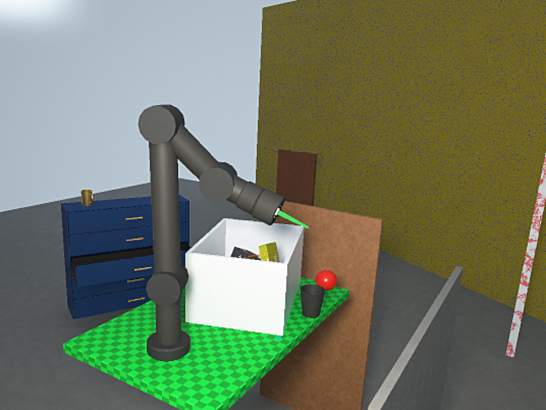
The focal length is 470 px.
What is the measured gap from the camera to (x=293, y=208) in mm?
2085

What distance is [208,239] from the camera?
5.055 ft

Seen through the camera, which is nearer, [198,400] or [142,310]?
[198,400]

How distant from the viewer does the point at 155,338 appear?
125.9cm

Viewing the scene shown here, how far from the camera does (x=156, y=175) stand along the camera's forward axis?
3.681ft

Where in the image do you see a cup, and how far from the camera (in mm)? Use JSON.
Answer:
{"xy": [312, 301], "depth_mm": 1465}

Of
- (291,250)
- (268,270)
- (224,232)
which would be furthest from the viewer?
(224,232)

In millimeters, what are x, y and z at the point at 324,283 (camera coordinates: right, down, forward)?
(182, 276, 1663)

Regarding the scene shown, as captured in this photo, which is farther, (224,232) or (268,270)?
(224,232)

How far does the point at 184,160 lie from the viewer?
1139 mm

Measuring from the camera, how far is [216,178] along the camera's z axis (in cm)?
115.5

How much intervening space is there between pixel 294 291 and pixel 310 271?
51.6 cm

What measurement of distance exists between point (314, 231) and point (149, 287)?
3.313 ft

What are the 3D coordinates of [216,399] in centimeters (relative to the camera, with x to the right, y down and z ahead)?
(-13.0, 44.7, 108.0)

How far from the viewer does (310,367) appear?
219.8 centimetres

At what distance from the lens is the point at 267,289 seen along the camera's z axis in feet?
4.427

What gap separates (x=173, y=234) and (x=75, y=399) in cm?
159.0

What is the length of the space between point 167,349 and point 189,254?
0.917 feet
